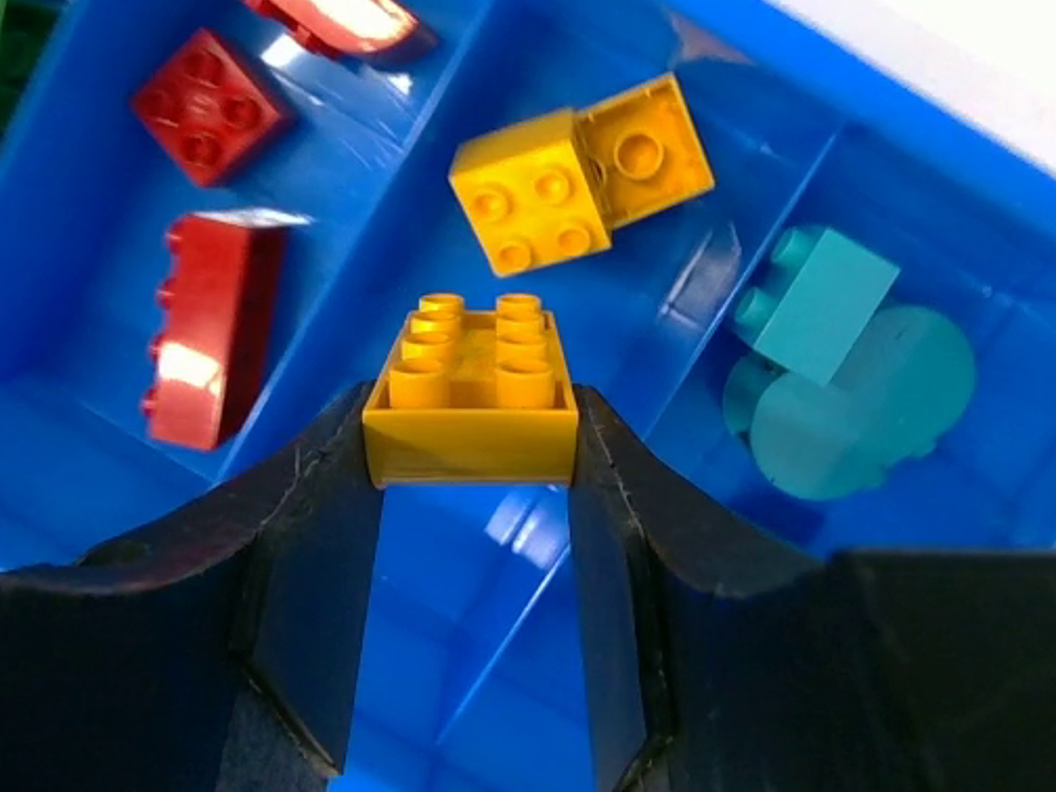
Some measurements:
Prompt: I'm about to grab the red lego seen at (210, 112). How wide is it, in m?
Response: Roughly 0.034 m.

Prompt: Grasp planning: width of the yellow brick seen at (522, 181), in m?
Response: Roughly 0.032 m.

